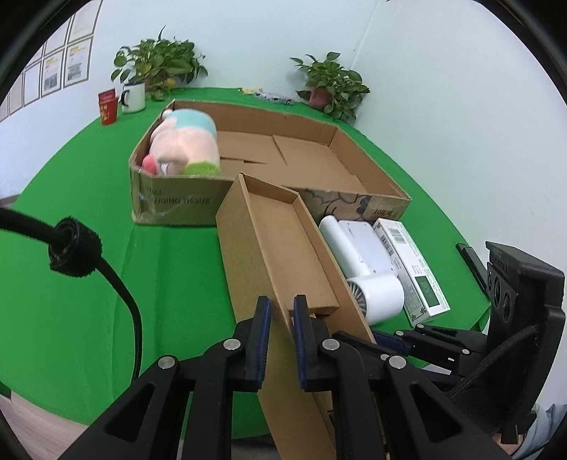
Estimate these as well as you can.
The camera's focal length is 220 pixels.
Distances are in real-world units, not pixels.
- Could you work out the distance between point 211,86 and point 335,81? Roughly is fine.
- Approximately 817 mm
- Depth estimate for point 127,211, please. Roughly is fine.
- Approximately 263 mm
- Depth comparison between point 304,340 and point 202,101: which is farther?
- Point 202,101
